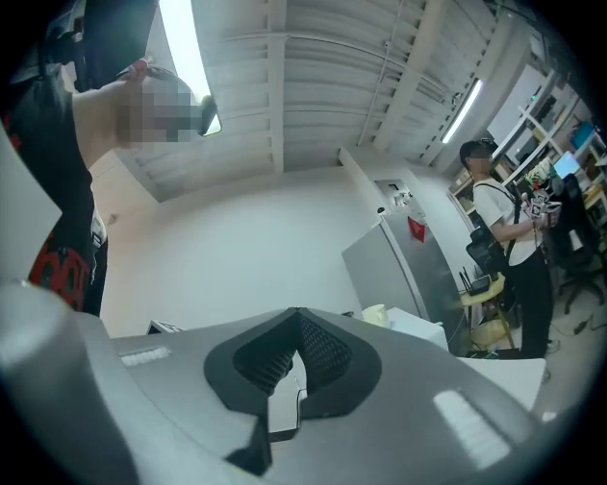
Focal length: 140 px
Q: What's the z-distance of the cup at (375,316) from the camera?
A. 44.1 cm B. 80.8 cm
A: A
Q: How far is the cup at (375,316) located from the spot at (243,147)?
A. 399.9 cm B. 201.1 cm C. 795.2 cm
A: B
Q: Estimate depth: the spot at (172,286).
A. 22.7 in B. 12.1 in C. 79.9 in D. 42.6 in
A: D
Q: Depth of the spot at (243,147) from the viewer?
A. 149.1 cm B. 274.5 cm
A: A
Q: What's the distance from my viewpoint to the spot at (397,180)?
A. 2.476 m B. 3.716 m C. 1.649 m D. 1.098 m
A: C
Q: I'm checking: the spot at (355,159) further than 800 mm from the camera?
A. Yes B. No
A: A
